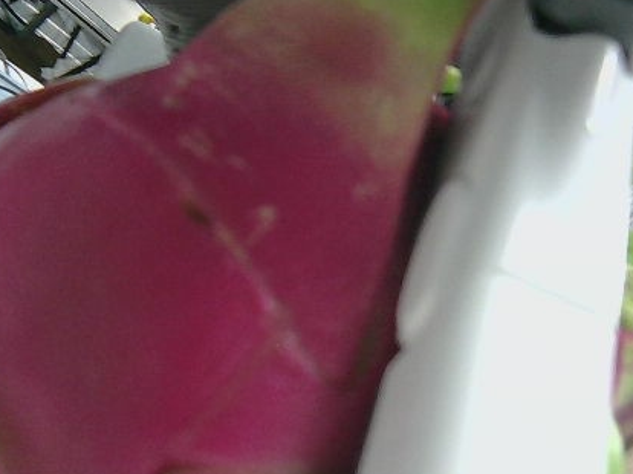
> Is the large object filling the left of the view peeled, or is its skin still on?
Skin still on
> From the surface at (314, 428), how far is the fruit at (118, 308), in centimeters? Roughly is fine. Answer in a sentence.
In the real scene, the surface at (314, 428) and the fruit at (118, 308) are separated by 2cm, point to point.
> How far would I have to move to get from the surface at (326, 34) to the surface at (98, 422) in a straight line, in centimeters? Roughly is fine. Answer in a sentence.
The Euclidean distance from the surface at (326, 34) to the surface at (98, 422) measures 5cm.
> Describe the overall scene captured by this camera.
A blurry close-up of a deep pink object with a green patch, resembling a dragon fruit, fills much of the view. A smooth white surface runs alongside it, with more pink and green at the right edge. A cluttered background is partly visible in the upper left corner.
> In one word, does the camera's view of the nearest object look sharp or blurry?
Blurry
